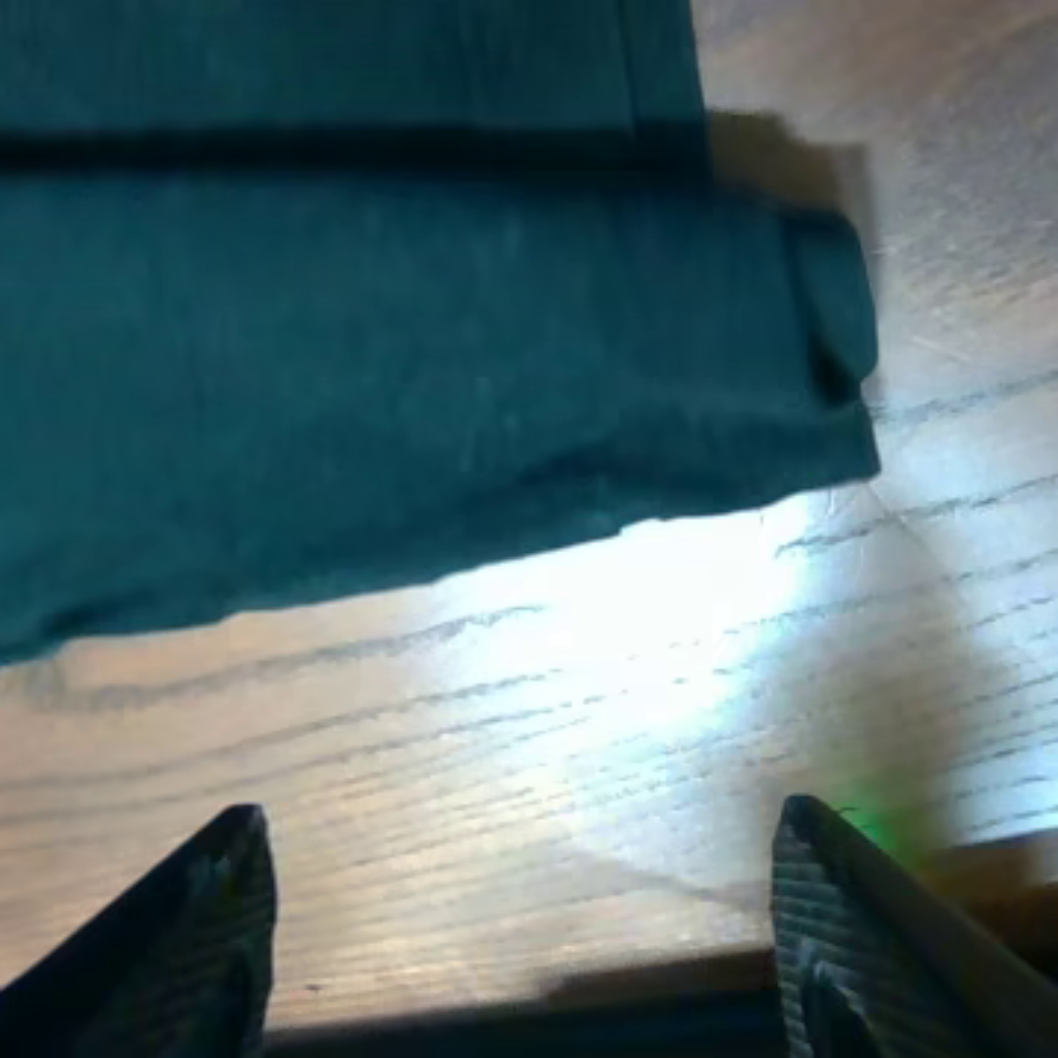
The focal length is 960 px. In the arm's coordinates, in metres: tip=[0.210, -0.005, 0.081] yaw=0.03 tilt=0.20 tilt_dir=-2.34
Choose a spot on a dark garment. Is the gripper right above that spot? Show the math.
Dark garment: pixel (42, 384)
Going straight down, the gripper lands at: (591, 453)
Offset right in the picture ~ -0.101 m
Offset up in the picture ~ 0.008 m
Picture right, in the arm's axes = (cos(yaw), sin(yaw)) = (cos(0.03), sin(0.03)) = (1.000, 0.030)
Picture up, in the arm's axes = (-sin(yaw), cos(yaw)) = (-0.030, 1.000)
Move = offset right * picture right + offset up * picture up = -0.101 * (1.000, 0.030) + 0.008 * (-0.030, 1.000) = (-0.101, 0.005) m
Goal = tip + move = (0.210, -0.005) + (-0.101, 0.005) = (0.109, 0.000) m
Length of the move = sqrt((-0.101)**2 + 0.005**2) = 0.101 m
Lined up (within 0.02 m)? 0.101 >= 0.02, so no
